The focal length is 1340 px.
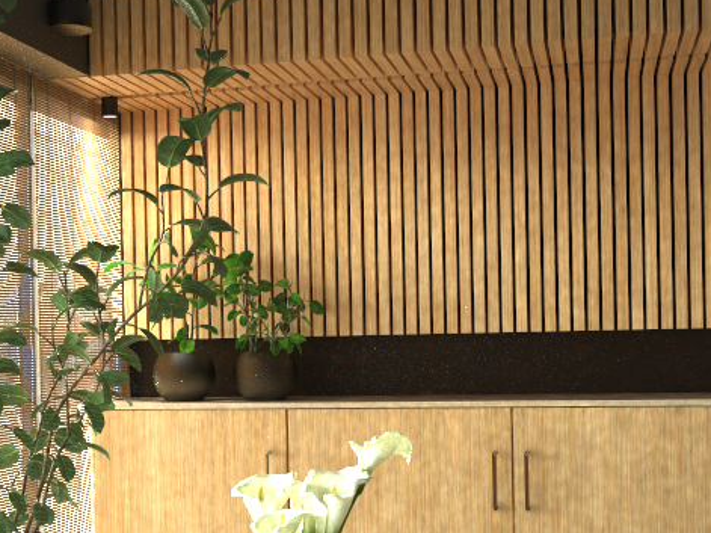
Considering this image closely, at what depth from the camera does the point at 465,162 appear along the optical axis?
26.1ft

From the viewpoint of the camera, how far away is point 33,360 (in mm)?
6913

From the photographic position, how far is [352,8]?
7028 millimetres

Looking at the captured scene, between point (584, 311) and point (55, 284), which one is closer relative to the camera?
point (55, 284)

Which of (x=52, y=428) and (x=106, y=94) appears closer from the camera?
(x=52, y=428)

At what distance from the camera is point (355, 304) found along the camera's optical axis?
804cm

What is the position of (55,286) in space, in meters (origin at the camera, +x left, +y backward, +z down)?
(1.65, -7.24, 0.10)

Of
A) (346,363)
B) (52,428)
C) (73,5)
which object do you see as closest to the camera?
(52,428)

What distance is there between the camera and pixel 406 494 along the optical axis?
24.0 ft

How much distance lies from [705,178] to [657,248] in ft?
1.61

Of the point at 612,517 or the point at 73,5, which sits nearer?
the point at 73,5

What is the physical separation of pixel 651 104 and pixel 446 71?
48.5 inches

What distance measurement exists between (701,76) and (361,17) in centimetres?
219

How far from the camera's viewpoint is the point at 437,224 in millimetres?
7974

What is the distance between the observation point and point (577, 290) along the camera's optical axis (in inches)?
308

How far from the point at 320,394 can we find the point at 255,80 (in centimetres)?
200

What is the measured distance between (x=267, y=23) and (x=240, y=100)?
43.2 inches

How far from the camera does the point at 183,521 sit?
7.53 m

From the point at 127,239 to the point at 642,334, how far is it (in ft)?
10.3

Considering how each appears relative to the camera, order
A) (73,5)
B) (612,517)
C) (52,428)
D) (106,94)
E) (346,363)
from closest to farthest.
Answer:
(52,428) → (73,5) → (612,517) → (106,94) → (346,363)

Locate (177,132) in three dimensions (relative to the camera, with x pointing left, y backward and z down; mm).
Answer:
(1102, -8277, -829)

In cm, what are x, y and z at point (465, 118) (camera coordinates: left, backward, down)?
(-63, -798, -86)

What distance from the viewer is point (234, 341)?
8358 millimetres
